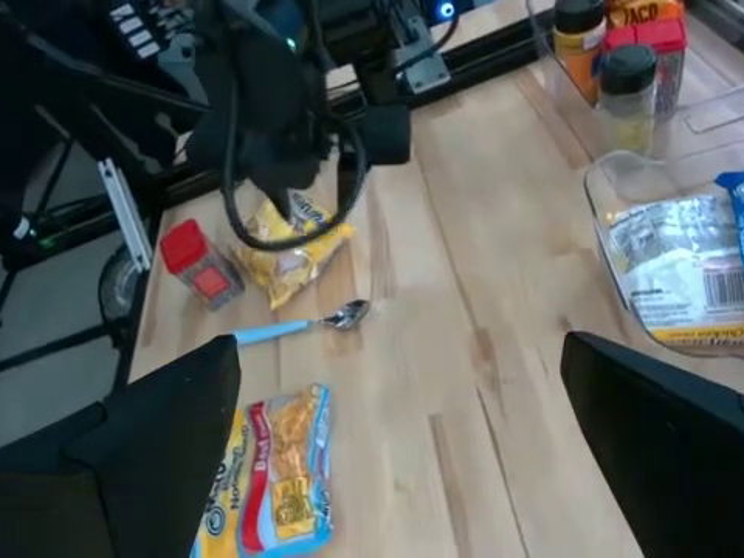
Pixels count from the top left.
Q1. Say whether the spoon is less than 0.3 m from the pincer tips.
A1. No.

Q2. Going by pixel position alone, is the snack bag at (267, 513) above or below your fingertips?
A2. In the shot, the snack bag at (267, 513) is below the fingertips.

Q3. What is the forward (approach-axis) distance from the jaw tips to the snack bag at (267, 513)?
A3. Counting only the direction the gripper points, the snack bag at (267, 513) is ahead of the jaw tips by 0.186 m.

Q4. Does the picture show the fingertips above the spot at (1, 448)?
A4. Yes.

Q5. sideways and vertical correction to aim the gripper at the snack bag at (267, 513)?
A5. Depth aside, aligning with the snack bag at (267, 513) needs a move of 0.082 m to the left and 0.235 m down.

